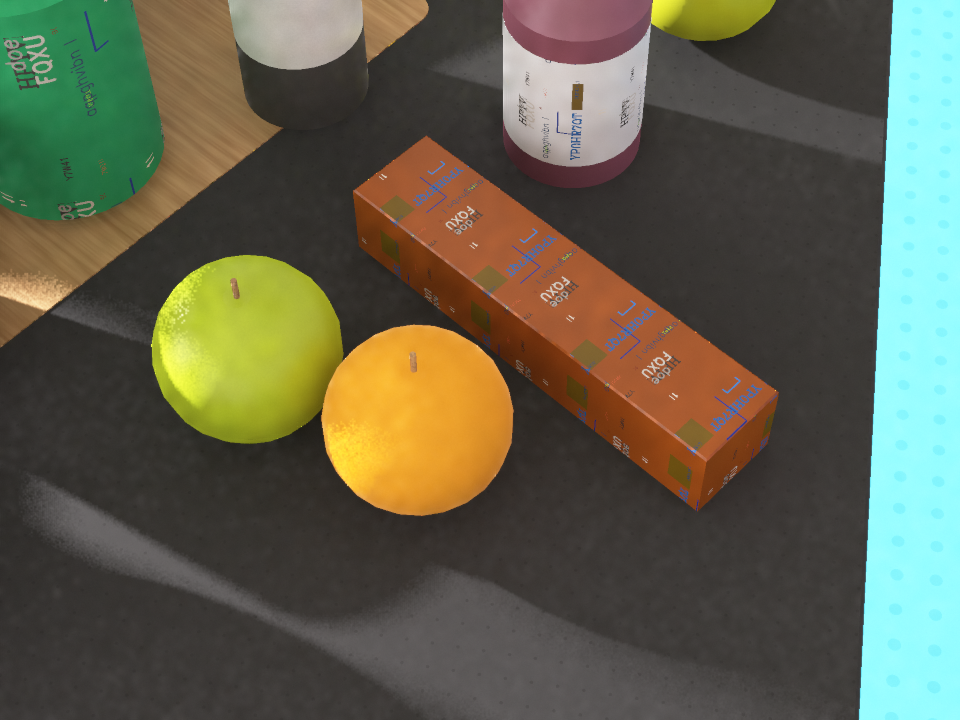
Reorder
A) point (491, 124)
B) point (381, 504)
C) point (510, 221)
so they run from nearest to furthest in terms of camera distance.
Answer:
point (381, 504) → point (510, 221) → point (491, 124)

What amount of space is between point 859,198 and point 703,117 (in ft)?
0.28

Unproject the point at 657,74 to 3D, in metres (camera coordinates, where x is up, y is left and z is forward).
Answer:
(0.138, -0.086, 0.831)

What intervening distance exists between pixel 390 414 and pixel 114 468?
135mm

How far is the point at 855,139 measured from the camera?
80.5 cm

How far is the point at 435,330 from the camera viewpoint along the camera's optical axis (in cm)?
66.8

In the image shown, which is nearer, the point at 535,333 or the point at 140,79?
the point at 535,333

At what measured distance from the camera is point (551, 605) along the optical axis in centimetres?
66.8

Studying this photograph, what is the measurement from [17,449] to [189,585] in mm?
100

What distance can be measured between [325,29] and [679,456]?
0.25 meters

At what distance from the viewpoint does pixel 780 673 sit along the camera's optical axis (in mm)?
650

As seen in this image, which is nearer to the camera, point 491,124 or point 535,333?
point 535,333

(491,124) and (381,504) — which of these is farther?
(491,124)

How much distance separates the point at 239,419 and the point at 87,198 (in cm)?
15.8

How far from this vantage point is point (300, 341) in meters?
0.67

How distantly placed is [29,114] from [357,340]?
0.545 feet

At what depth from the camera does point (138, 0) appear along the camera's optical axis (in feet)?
2.83

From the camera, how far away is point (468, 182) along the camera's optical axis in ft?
2.43

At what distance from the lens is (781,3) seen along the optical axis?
2.814 feet

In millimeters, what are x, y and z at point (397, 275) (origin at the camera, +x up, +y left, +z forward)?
(37, 36, 760)

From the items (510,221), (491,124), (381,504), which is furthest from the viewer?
(491,124)

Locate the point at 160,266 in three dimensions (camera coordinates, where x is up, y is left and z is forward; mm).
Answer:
(42, 142, 767)

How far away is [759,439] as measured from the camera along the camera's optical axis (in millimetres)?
695
